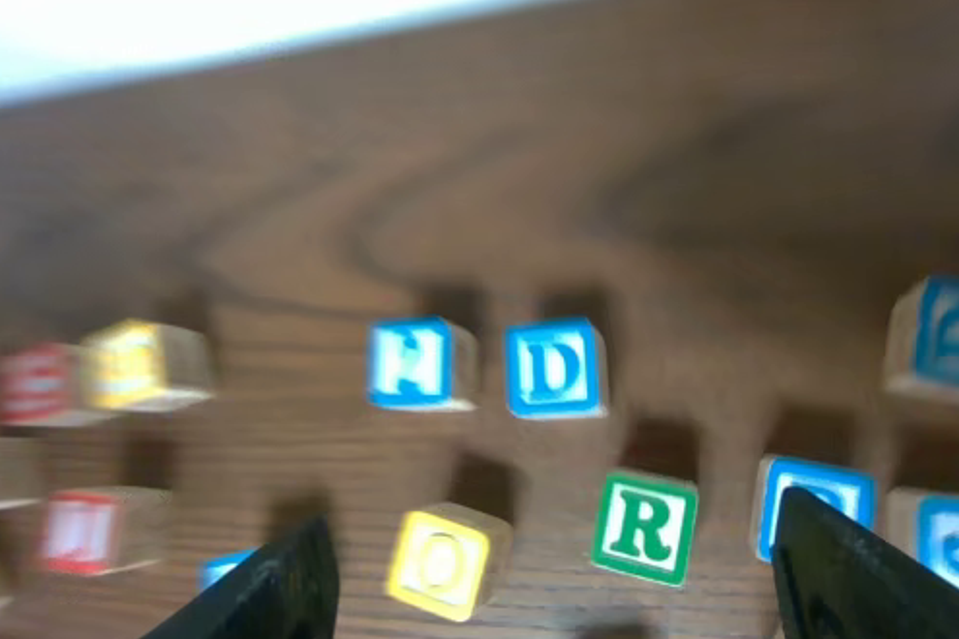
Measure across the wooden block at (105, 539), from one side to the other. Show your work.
Real size: about 3.3 cm
Edges: (105, 488), (105, 574)
Size in pixels = 574 - 488 = 86 px
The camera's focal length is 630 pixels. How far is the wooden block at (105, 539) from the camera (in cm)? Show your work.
Depth = focal length * real size / size in pixels = 630 * 3.3 / 86 = 24.2 cm
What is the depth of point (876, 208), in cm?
22.7
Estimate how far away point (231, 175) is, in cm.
30.1
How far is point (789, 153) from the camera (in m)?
0.238
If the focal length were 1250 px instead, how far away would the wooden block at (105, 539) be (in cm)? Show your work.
Depth = focal length * real size / size in pixels = 1250 * 3.3 / 86 = 48.0 cm
